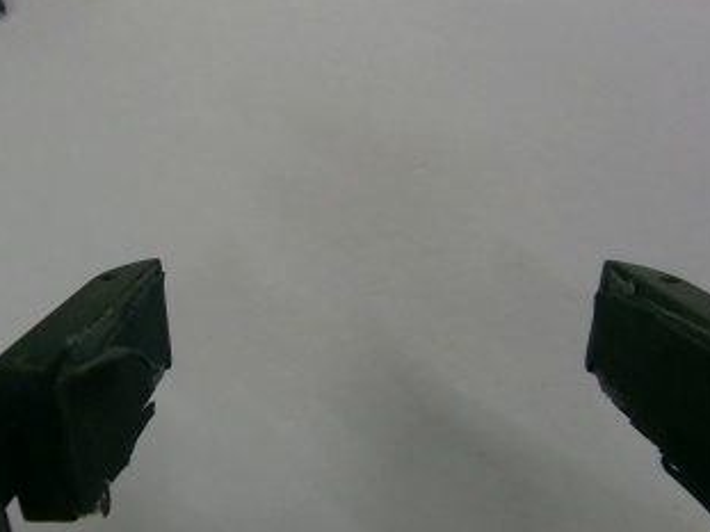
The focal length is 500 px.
From the camera's viewpoint, the closer of the surface at (x=108, y=97) and the surface at (x=138, y=492) is the surface at (x=138, y=492).
The camera's distance to the surface at (x=423, y=409) comes out to 14.1 cm.
From the lens, the surface at (x=231, y=400) is about 14.0 cm away.
The distance from the camera to the surface at (x=418, y=318) is 15.3 cm.
The camera's distance to the surface at (x=243, y=434) comes out to 13.7 cm.
The depth of the surface at (x=478, y=428) is 14.0 cm.
The estimated distance from the surface at (x=108, y=97) to the surface at (x=478, y=428) is 18.2 cm.
